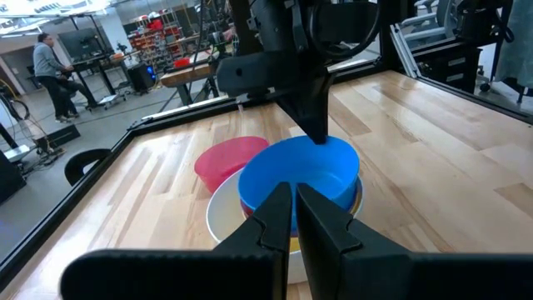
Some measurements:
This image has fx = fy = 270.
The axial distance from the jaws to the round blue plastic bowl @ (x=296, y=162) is 182 millimetres.
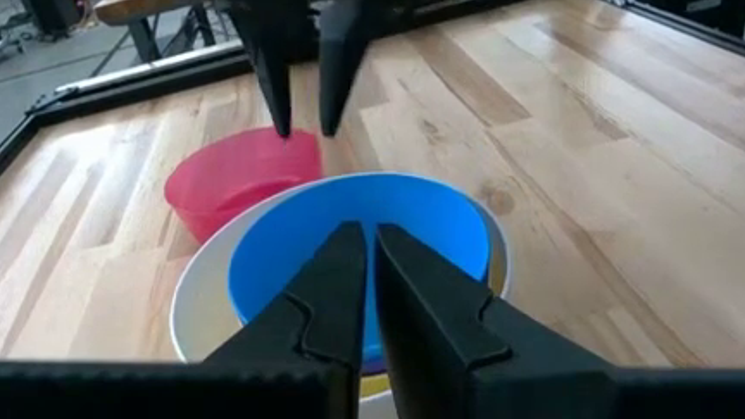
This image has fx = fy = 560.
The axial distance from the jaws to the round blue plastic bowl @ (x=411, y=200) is 170 millimetres.
